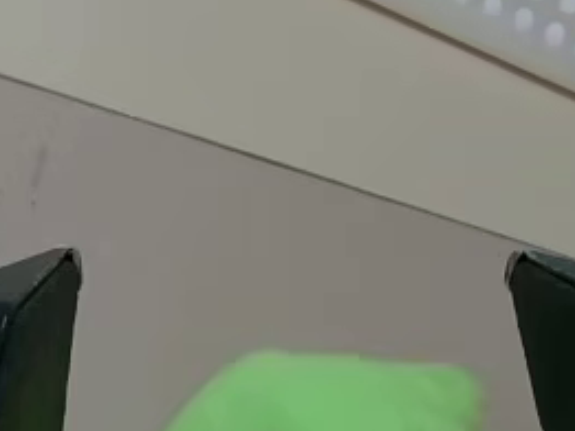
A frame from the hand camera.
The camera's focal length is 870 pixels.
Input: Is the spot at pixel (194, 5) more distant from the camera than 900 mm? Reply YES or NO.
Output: NO
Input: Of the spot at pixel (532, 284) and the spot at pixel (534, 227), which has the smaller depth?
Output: spot at pixel (532, 284)
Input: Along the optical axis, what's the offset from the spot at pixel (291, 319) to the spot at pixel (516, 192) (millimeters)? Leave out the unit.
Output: 75
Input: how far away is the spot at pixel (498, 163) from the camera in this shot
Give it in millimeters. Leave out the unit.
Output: 344
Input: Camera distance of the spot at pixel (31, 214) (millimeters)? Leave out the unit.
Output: 266
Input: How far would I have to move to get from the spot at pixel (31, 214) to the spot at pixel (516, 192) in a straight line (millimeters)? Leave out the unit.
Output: 178
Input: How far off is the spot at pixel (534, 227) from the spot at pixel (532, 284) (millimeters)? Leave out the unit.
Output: 223
